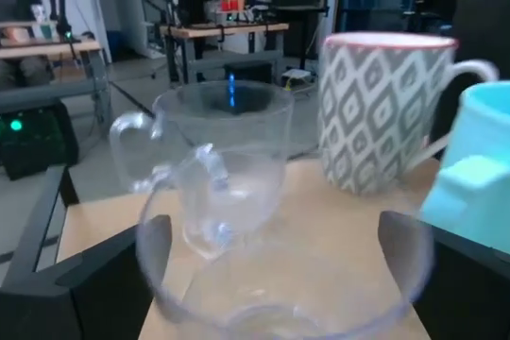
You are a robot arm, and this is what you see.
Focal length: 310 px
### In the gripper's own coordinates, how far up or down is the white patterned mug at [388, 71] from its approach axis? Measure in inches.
Go 2.0 inches up.

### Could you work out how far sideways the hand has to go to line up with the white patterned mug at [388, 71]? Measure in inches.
2.8 inches to the right, roughly.

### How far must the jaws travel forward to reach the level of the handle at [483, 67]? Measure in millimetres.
Roughly 89 millimetres.

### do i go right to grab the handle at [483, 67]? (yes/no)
Yes.

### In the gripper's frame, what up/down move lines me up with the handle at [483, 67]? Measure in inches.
Go 2.1 inches up.

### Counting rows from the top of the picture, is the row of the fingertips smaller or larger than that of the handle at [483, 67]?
The row number is larger for the fingertips.

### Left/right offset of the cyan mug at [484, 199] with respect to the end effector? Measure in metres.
It comes to 0.071 metres to the right.

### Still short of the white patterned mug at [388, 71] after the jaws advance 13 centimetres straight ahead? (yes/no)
No.

